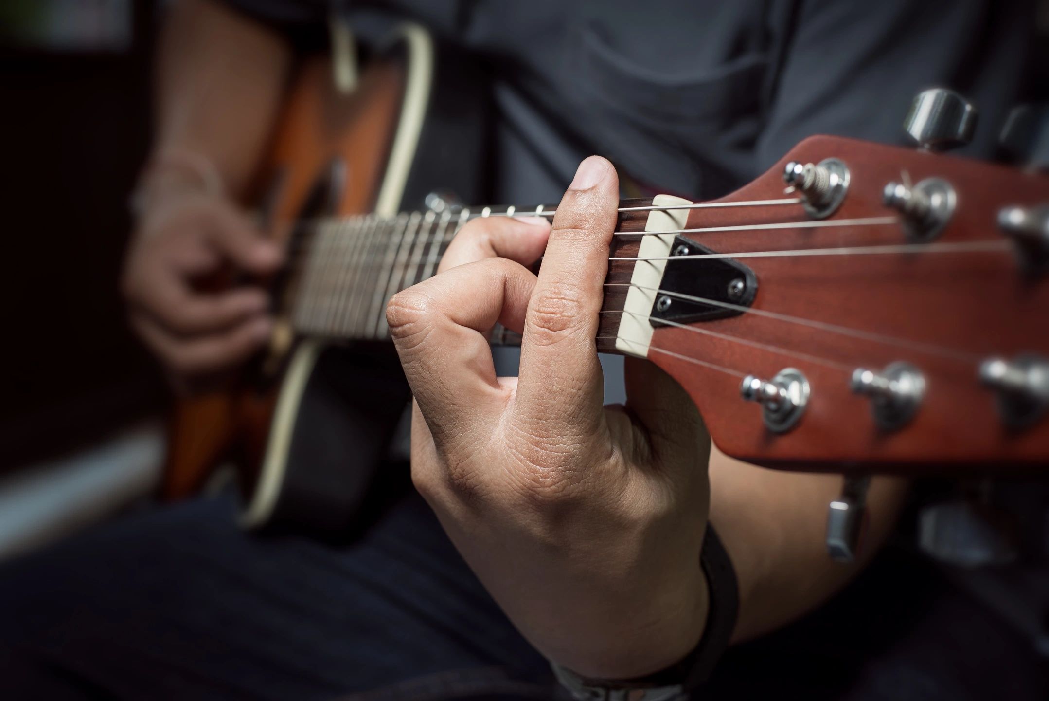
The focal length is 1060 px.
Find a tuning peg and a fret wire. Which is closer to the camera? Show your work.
Tuning peg: at (847, 520), depth ≈ 27.0 cm
Fret wire: at (401, 261), depth ≈ 42.8 cm
Comparison: 27.0 < 42.8
Closer: tuning peg
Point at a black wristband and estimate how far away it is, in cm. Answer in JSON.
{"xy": [710, 631], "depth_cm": 36.5}
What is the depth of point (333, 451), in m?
0.57
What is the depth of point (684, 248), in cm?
29.6
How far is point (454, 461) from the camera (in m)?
0.32
